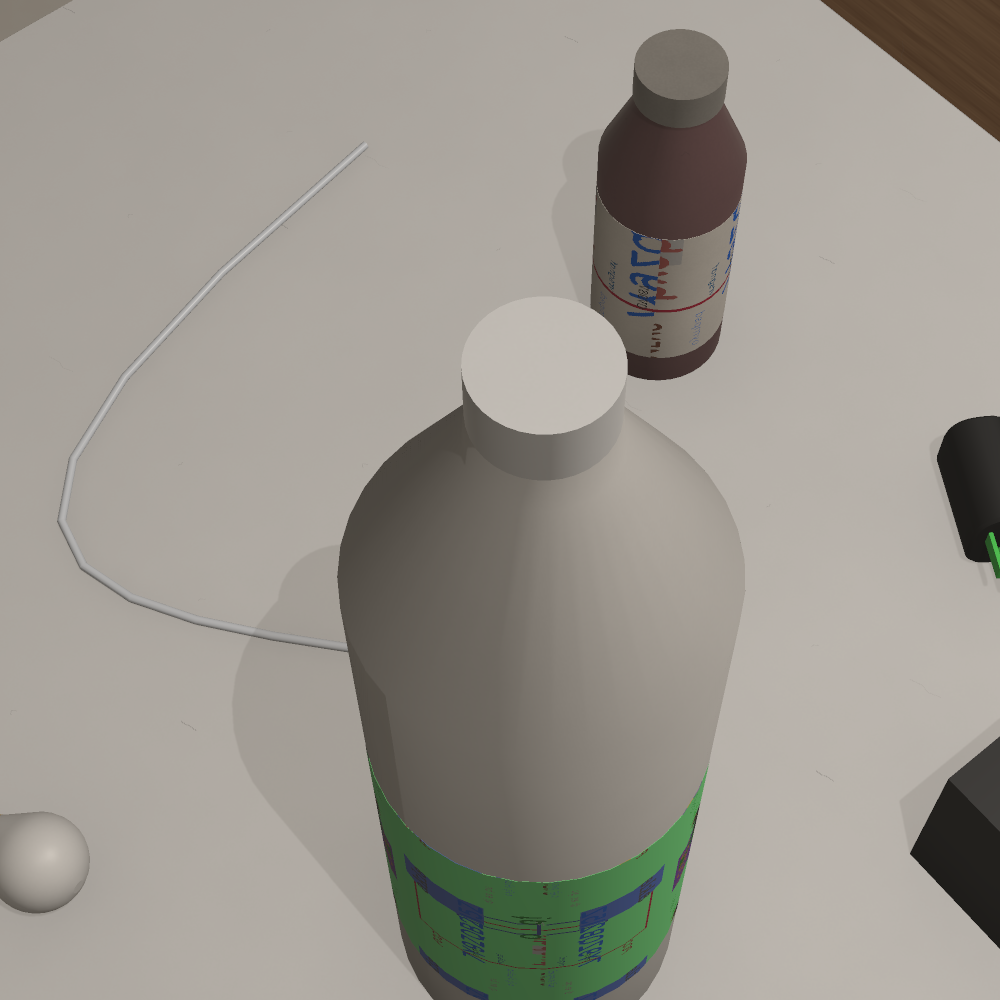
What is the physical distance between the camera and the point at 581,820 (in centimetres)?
42.1

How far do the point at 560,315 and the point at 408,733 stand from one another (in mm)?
105

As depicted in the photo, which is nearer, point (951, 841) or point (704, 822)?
point (951, 841)

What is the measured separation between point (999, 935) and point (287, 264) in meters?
0.361

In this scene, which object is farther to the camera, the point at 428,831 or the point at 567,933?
the point at 567,933

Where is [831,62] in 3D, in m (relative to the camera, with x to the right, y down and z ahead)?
(0.138, -0.182, 0.790)

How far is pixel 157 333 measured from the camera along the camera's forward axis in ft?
2.380

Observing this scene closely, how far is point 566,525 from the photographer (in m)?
0.358

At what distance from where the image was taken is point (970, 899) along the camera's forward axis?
599mm

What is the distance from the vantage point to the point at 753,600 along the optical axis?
66.5 cm

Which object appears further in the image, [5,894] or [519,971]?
[5,894]

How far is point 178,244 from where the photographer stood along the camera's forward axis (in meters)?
0.747

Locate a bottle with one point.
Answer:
[668, 207]

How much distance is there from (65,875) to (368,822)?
0.099 metres

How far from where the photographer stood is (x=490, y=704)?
0.382 m

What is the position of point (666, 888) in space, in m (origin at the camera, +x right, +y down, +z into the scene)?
(0.045, 0.104, 0.509)

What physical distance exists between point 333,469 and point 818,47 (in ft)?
0.925

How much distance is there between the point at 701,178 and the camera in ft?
2.034
